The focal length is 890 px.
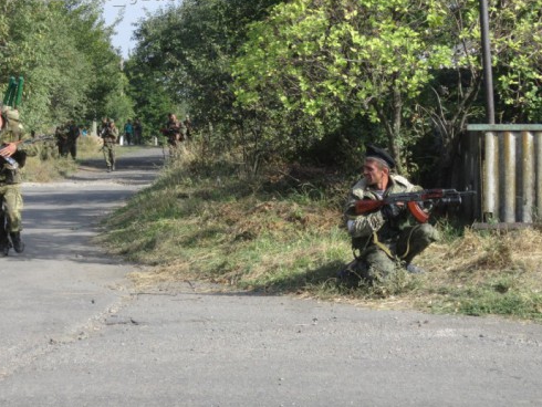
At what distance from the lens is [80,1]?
3882 centimetres

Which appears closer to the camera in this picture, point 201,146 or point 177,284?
point 177,284

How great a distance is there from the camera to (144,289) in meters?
9.13

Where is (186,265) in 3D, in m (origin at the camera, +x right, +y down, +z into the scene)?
(-0.96, 0.71, 10.14)

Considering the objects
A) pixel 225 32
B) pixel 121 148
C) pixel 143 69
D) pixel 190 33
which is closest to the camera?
pixel 225 32

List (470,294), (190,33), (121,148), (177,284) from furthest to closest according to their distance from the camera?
(121,148) → (190,33) → (177,284) → (470,294)

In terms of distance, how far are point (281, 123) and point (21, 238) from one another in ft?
14.1

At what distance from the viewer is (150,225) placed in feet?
41.7

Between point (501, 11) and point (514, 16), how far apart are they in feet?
0.52

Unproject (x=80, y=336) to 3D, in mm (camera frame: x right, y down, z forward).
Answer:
(-1496, 1045, 6960)

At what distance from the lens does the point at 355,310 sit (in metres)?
7.62

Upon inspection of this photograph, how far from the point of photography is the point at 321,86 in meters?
10.1

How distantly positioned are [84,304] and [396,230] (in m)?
2.98

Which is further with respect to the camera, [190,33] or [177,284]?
[190,33]

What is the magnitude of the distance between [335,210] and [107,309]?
399 centimetres

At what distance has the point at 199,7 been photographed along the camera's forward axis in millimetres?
27904

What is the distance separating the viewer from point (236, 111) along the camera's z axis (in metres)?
16.0

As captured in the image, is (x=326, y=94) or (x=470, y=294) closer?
(x=470, y=294)

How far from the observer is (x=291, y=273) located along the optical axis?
8.94m

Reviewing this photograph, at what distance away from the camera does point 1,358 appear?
628 centimetres

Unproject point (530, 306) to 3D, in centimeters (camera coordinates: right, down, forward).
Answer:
(211, 84, 726)

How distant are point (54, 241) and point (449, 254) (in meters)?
6.32

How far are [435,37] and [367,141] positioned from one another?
83.3 inches
